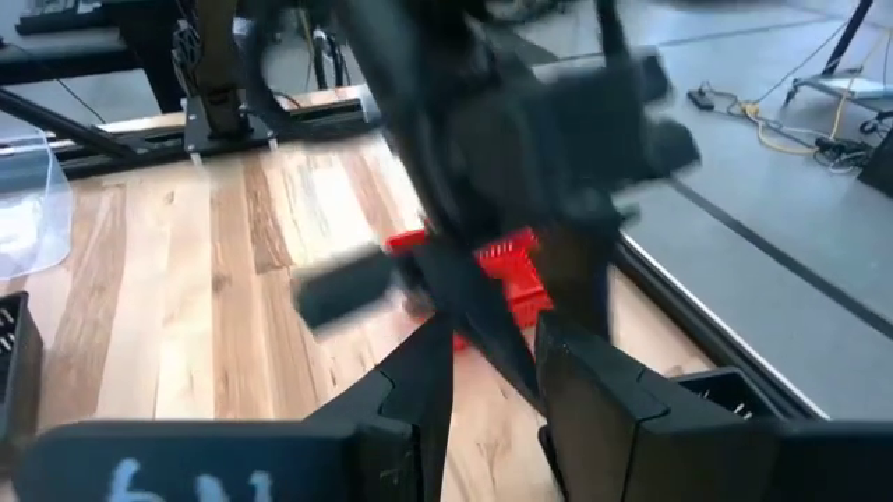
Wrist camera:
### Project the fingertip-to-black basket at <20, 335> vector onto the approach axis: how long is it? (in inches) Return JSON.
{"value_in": 8.5}

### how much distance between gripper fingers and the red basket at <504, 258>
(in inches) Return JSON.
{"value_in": 14.7}

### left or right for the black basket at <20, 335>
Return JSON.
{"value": "left"}

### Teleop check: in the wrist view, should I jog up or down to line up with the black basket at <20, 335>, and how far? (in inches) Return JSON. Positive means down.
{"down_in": 5.0}

